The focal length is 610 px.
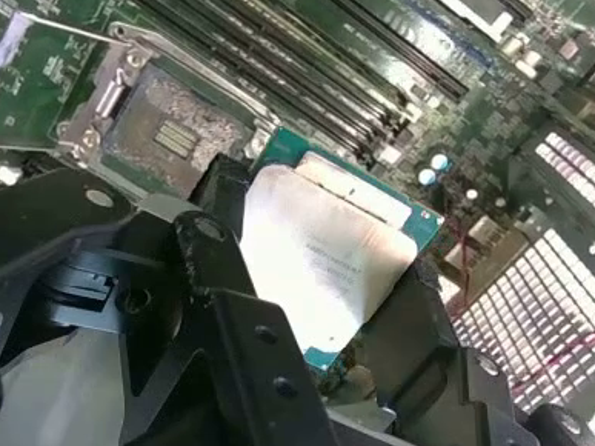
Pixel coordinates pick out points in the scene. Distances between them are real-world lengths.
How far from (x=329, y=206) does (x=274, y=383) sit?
0.221 ft

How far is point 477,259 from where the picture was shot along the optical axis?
12.58 inches

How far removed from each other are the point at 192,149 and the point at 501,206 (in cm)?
16.1

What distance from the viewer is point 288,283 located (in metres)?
0.150

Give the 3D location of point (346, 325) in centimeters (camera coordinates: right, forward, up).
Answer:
(1.3, 15.6, -2.6)

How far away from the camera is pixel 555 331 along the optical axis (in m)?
0.246

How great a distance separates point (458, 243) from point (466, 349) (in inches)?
7.88

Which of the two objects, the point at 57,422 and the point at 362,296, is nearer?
the point at 362,296

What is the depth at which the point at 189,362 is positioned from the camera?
3.59 inches

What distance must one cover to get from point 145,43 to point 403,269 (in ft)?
0.620

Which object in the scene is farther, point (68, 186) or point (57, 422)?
point (57, 422)

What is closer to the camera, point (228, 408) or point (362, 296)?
point (228, 408)

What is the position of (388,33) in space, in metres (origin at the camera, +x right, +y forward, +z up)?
(0.041, 0.283, 0.085)

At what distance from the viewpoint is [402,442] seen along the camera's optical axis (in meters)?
0.095

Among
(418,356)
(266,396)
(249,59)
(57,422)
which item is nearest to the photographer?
(266,396)

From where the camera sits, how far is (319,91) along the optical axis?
295mm

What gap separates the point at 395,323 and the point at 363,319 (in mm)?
12

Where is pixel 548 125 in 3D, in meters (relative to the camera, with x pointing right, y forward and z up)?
(0.121, 0.301, 0.047)

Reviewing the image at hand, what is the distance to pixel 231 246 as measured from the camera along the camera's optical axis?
114 millimetres

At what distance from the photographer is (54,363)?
0.874 feet

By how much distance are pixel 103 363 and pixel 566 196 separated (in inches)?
8.78

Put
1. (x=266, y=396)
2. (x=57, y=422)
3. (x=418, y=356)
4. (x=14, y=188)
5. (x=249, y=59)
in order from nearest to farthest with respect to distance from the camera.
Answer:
(x=266, y=396), (x=14, y=188), (x=418, y=356), (x=57, y=422), (x=249, y=59)

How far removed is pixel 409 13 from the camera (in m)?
0.283
